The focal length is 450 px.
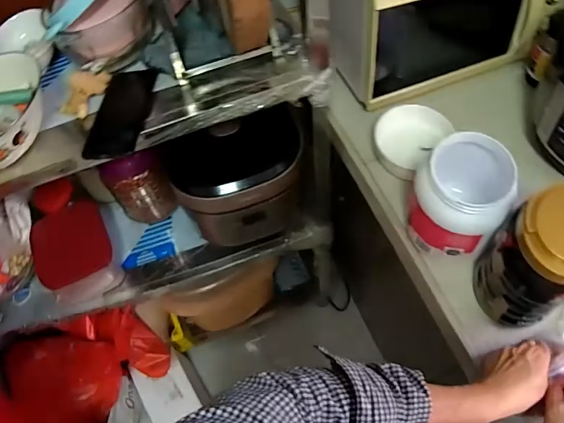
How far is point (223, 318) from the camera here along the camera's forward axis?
1.235m

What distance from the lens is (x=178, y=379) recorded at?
3.792ft

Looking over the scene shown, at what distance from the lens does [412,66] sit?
0.939m

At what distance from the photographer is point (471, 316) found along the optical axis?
58.2 centimetres

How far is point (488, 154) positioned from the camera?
1.936 ft

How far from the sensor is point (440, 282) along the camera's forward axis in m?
0.617

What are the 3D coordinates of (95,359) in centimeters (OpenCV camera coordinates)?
(-44.6, 37.6, 97.9)

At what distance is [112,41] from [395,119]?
0.458 metres

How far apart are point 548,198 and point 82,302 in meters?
0.873

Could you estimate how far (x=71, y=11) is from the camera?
19.75 inches

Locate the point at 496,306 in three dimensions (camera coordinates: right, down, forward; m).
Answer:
(0.282, 0.138, 0.539)

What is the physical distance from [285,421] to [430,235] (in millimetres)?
367

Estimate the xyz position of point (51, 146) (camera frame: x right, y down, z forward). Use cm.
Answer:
(-33.1, -8.1, 57.4)

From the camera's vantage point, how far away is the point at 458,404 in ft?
1.155

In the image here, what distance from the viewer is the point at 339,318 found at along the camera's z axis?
1378mm

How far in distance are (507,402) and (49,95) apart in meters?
0.698

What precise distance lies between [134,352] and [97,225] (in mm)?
349
